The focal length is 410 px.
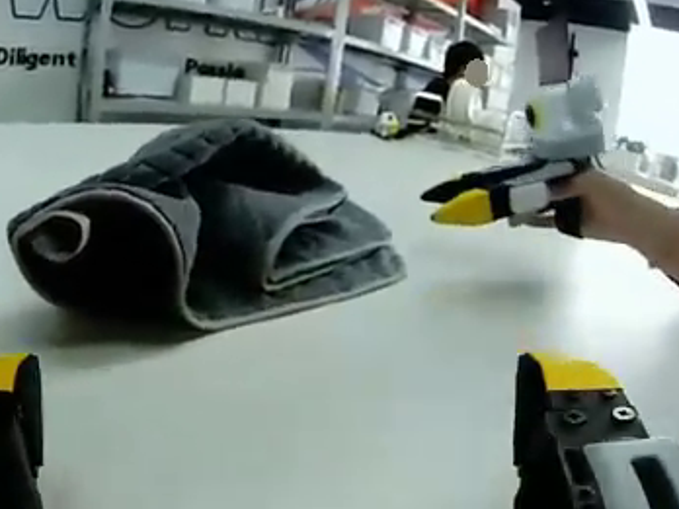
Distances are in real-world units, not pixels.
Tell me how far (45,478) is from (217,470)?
2.74 inches

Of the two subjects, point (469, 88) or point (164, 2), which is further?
point (164, 2)

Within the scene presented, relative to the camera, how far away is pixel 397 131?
1.389 metres

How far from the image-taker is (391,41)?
2.953m

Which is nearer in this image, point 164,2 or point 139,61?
point 164,2

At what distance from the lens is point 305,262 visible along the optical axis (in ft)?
1.002

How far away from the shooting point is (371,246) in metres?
0.360

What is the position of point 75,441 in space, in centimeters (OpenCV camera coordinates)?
(-10.4, 8.5, 13.5)

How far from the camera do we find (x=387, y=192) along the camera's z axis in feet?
2.144

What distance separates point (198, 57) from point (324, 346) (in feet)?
9.127

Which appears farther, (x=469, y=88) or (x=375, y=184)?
(x=469, y=88)

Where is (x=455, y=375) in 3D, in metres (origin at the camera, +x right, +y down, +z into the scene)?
(0.071, 0.075, 0.238)

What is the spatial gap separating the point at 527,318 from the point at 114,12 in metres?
2.678

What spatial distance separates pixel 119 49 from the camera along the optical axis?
2066mm

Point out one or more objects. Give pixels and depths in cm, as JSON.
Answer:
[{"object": "white table", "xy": [287, 494], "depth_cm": 14.5}, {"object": "grey towel", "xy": [209, 231], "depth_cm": 26.2}]

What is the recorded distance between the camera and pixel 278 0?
8.882 ft

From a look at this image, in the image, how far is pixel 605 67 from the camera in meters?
4.327

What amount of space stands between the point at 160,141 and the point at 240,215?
0.257ft
